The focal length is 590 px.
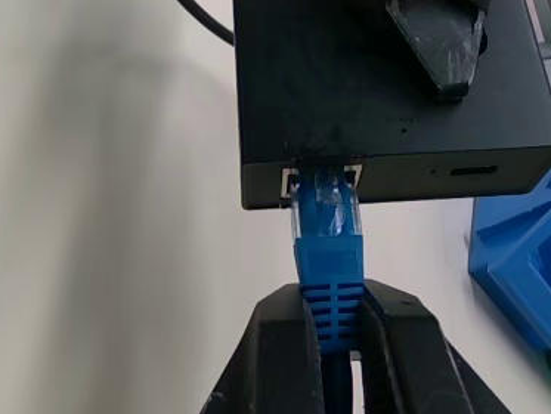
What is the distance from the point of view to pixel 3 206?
0.175 m

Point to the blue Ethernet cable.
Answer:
(327,231)

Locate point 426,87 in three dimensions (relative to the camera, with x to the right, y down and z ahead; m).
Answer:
(0.027, -0.021, 0.106)

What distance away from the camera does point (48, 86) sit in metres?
0.210

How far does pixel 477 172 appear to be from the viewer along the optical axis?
11.4cm

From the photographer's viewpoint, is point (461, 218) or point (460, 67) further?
point (461, 218)

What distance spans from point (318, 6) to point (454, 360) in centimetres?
7.3

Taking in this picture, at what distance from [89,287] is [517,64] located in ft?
0.449

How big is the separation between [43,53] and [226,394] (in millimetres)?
183

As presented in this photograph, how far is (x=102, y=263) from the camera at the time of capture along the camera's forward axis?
0.630 ft

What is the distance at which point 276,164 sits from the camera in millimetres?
102

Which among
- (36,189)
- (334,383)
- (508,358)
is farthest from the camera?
(508,358)

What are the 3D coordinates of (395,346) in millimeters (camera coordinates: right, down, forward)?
(15, 18, 73)

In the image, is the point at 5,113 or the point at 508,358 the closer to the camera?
the point at 5,113

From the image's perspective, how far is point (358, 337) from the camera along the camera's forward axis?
0.298ft

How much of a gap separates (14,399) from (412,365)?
0.400 feet

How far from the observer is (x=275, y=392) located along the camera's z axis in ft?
0.212

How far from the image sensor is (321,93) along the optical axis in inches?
4.18
